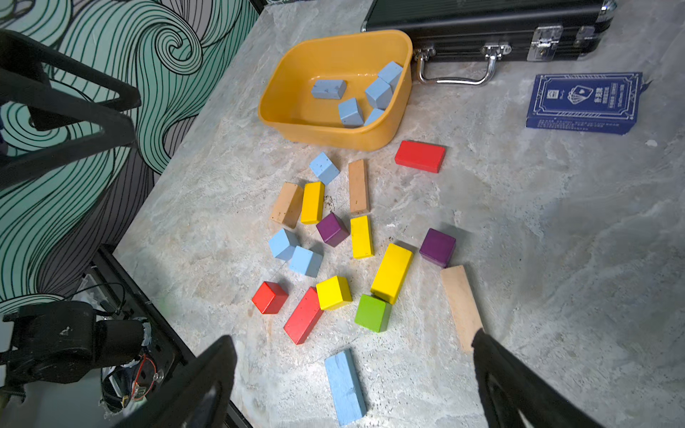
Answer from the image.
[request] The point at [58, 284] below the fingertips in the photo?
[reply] no
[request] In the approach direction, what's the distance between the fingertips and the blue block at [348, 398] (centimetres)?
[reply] 8.3 cm
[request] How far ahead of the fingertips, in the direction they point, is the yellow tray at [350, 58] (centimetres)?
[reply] 40.7 cm
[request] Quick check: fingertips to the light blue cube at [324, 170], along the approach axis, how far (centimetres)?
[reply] 28.0 cm
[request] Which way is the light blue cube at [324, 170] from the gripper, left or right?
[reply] left
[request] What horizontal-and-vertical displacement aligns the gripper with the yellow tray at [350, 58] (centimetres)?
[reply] 0.0 cm right, then 12.2 cm up
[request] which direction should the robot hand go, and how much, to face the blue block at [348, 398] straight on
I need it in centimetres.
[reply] 0.1 cm left, then 19.2 cm down
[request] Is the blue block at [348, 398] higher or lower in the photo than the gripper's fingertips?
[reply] lower
